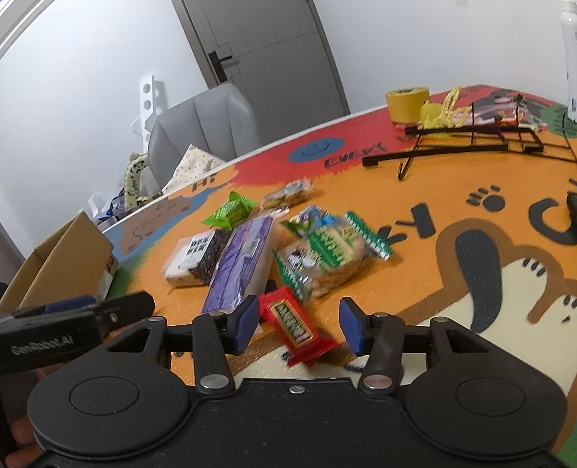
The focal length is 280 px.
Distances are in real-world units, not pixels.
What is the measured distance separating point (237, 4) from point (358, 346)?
80.43 inches

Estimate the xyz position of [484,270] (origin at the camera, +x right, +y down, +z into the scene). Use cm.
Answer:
(13.9, 2.6, 16.1)

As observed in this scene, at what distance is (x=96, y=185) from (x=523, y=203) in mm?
2411

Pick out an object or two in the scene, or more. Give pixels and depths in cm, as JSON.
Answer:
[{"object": "red bar", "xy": [292, 324], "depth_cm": 16.6}]

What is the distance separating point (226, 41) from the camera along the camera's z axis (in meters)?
1.492

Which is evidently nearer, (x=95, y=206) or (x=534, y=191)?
(x=534, y=191)

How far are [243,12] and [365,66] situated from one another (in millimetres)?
915

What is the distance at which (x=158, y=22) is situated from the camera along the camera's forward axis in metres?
1.309

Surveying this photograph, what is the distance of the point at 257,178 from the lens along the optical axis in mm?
427

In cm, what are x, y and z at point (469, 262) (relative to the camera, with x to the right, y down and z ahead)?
(13.2, 2.1, 17.2)

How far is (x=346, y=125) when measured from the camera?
1.630 ft

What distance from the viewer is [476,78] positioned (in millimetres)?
590

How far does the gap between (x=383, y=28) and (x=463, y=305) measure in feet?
4.090

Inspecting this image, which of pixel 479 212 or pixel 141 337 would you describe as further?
pixel 479 212

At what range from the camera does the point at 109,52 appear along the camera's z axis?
4.362ft

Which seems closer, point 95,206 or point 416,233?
point 416,233

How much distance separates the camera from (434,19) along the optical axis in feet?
1.984

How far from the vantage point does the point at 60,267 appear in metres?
0.232
